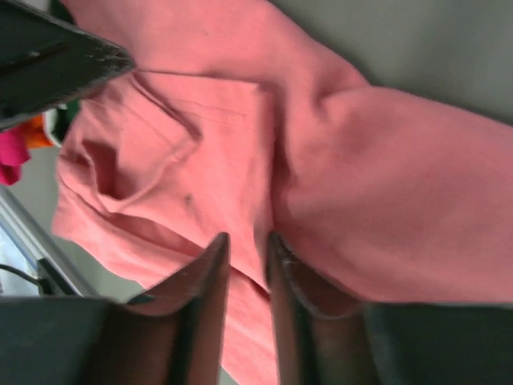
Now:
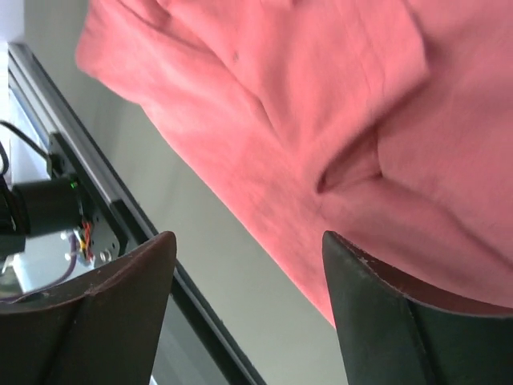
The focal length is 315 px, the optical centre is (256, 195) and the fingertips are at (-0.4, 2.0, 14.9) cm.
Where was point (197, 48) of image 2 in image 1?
[146, 240]
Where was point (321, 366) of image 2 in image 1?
out of view
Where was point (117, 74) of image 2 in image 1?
[85, 241]
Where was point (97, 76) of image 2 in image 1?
[71, 238]
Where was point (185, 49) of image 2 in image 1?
[137, 240]
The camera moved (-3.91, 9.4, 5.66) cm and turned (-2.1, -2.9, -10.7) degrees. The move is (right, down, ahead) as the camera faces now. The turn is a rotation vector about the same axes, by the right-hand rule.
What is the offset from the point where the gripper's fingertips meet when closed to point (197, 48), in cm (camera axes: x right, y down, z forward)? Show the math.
Same point in image 1: (146, 240)
Lens distortion: small
Corrected for the turn = (146, 240) rotated by (2.1, 2.9, 10.7) degrees = (159, 208)
Shift in y = 208 - 48 = 160 px
Pixels from centre = 208 - 195 = 13 px
Depth = (focal length × move down - pixels from centre × move ahead) / shift = (315 × 9.4 - 13 × 5.66) / 160 = (2961 - 73.58) / 160 = 2887.42 / 160 = 18.0 cm
Right of the camera = (x - centre x) × depth / focal length = (197 - 256) × 18.0 / 315 = -3.4 cm
Down from the camera = (y - centre y) × depth / focal length = (48 - 195) × 18.0 / 315 = -8.4 cm
Offset = (right, down, depth) - fingertips = (-3.4, -8.4, 18.0) - (-0.4, 2.0, 14.9) = (-3.0, -10.4, 3.1) cm
Between the fingers? no
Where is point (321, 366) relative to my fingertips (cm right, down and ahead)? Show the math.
Same point in image 1: out of view, so can't triangulate
Depth by eye ≈ 18.3 cm
Right of the camera = (x - centre x) × depth / focal length = (321 - 256) × 18.3 / 315 = 3.8 cm
Down from the camera = (y - centre y) × depth / focal length = (366 - 195) × 18.3 / 315 = 9.9 cm
Offset = (right, down, depth) - fingertips = (3.8, 9.9, 18.3) - (-0.4, 2.0, 14.9) = (4.2, 7.9, 3.4) cm
Between the fingers? no
